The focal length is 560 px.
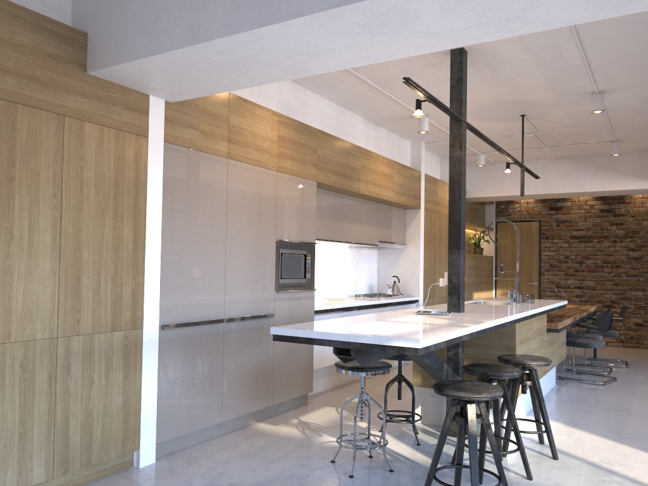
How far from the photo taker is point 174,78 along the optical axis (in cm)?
310

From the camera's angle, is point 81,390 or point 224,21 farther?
point 81,390

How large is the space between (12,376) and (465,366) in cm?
250

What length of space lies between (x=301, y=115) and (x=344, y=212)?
121 cm

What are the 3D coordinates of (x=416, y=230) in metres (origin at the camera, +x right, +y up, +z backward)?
(1.18, 0.27, -7.22)

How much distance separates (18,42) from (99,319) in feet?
4.83

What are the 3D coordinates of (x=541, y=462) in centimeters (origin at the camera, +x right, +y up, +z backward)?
(139, -135, -358)

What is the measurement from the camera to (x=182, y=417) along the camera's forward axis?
12.0ft

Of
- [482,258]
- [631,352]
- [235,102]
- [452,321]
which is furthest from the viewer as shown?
[482,258]

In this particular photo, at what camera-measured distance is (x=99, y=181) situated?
312 cm

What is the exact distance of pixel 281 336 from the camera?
9.40ft

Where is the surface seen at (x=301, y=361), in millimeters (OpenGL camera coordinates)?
(-194, -945, -4846)

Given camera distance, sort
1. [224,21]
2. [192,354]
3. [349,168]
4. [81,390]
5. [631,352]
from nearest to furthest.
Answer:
[224,21], [81,390], [192,354], [349,168], [631,352]

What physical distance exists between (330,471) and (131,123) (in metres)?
2.38

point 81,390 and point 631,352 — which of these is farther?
point 631,352

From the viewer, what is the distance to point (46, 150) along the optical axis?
2.85 metres

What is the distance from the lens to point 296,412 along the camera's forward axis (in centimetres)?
470

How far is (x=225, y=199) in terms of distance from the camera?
401 cm

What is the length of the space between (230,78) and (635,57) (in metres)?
3.17

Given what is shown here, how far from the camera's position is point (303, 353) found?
192 inches

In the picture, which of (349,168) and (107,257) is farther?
(349,168)

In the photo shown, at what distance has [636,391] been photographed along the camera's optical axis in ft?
19.0

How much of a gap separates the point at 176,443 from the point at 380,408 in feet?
4.50
